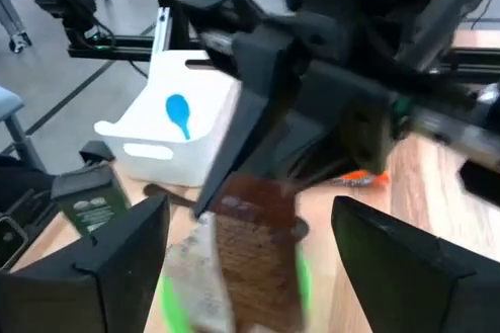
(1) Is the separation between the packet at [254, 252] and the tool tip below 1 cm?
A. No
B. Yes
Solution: A. No
